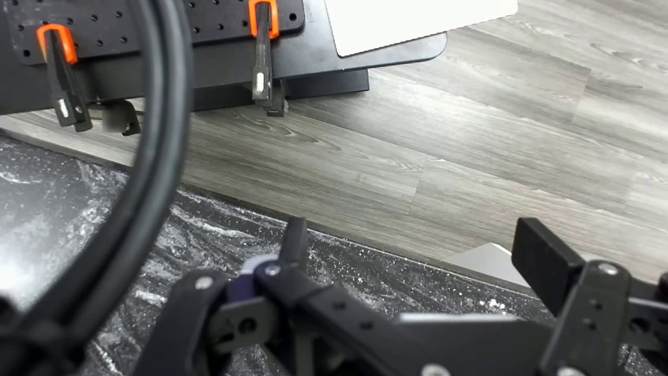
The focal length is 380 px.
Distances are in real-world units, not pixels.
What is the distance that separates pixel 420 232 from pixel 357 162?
369 millimetres

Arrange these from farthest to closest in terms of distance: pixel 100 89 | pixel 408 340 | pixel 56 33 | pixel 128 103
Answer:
pixel 128 103 > pixel 100 89 > pixel 56 33 > pixel 408 340

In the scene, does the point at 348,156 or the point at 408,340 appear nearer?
the point at 408,340

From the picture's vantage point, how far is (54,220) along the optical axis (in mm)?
388

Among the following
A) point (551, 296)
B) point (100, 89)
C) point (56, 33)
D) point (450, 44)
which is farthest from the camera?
point (450, 44)

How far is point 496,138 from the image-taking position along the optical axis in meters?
1.47

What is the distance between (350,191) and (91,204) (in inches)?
44.15

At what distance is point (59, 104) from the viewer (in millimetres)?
384

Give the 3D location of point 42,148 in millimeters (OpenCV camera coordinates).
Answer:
(-296, -41, 385)

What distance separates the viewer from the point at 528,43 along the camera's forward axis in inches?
56.36

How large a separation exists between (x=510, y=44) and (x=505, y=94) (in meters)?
0.18

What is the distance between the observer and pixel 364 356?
76mm

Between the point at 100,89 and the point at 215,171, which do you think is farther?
the point at 215,171

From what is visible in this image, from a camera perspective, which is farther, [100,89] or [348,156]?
[348,156]

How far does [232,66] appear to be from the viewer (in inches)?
16.67

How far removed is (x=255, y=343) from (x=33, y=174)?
389 millimetres

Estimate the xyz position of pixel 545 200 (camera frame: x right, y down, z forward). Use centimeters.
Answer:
(81.4, 4.7, 149.9)

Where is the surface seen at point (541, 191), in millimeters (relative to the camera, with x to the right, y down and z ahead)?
(797, 12, 1496)

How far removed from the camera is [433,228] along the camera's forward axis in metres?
1.49

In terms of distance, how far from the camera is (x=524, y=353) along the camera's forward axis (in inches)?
3.34

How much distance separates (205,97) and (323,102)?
0.42 metres

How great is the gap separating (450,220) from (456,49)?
2.108ft

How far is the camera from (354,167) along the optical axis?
145.8 cm
